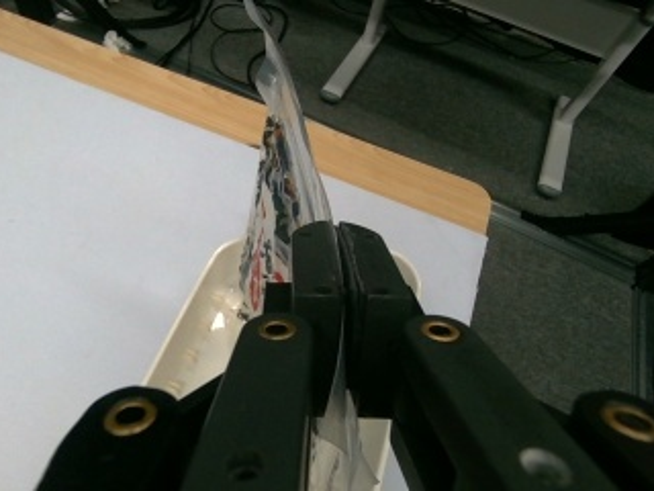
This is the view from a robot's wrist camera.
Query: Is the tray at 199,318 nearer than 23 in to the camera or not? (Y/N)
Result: Y
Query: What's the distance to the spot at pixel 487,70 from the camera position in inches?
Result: 64
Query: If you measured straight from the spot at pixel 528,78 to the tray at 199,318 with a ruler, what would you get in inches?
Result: 66
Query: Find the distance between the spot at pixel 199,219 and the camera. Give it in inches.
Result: 15
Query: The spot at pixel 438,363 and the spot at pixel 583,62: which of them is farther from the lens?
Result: spot at pixel 583,62
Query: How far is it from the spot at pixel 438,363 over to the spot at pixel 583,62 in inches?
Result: 80
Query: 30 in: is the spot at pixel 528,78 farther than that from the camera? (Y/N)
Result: Y
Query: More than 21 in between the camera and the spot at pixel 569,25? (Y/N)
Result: Y
